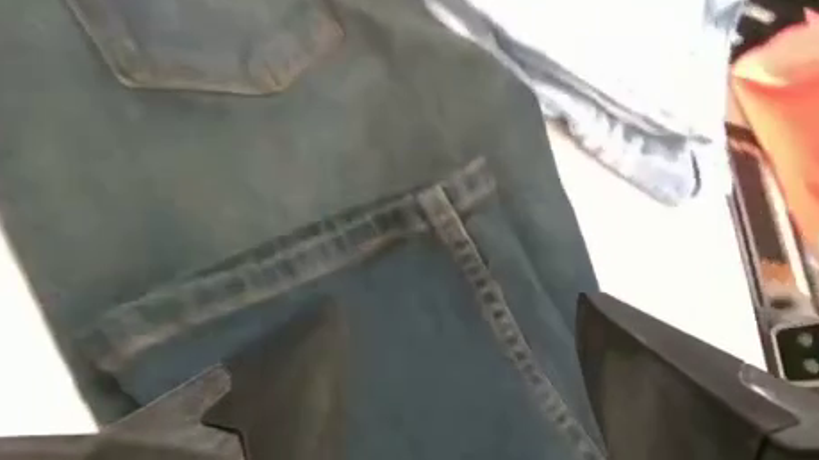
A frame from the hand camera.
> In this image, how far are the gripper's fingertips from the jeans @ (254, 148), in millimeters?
It measures 199 mm.
